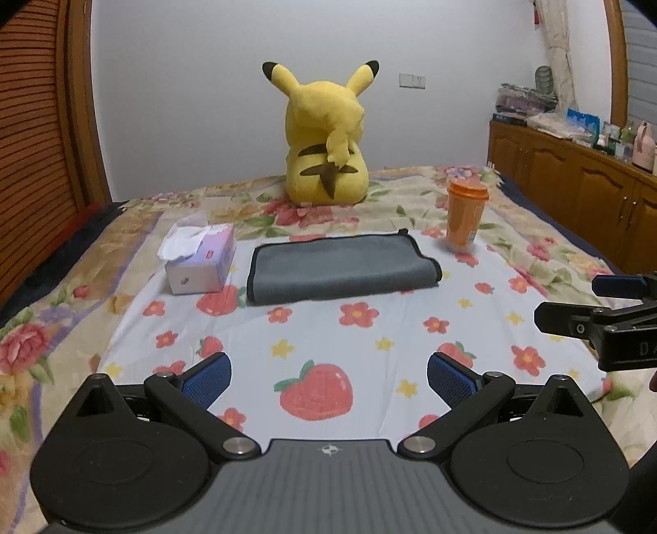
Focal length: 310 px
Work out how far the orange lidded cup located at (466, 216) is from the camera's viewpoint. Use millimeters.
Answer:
About 526 mm.
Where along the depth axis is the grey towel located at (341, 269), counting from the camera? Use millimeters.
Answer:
About 490 mm.
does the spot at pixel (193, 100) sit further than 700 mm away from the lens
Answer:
Yes.
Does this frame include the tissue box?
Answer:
Yes.
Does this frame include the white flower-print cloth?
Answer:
Yes.
